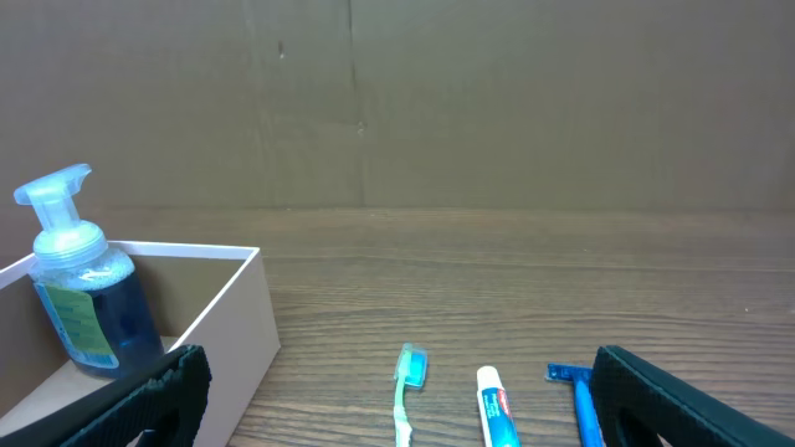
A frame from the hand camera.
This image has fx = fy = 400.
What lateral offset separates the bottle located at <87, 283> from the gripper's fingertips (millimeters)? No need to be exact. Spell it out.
left two hundred twenty-seven millimetres
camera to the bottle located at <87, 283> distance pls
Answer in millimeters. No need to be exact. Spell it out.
two hundred ninety-four millimetres
